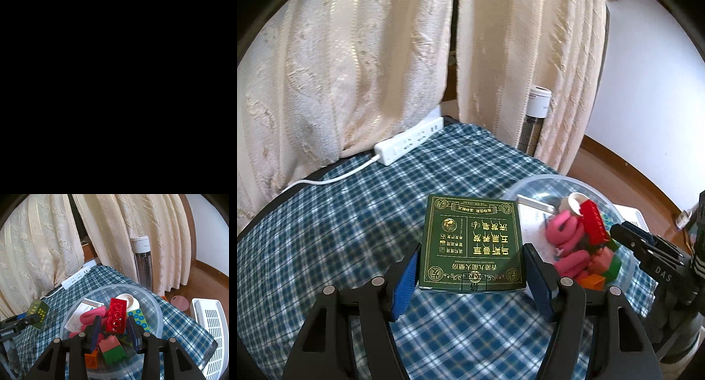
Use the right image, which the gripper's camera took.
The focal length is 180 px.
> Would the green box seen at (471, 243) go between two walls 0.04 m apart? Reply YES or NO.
NO
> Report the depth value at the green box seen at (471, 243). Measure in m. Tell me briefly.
Approximately 0.109 m.
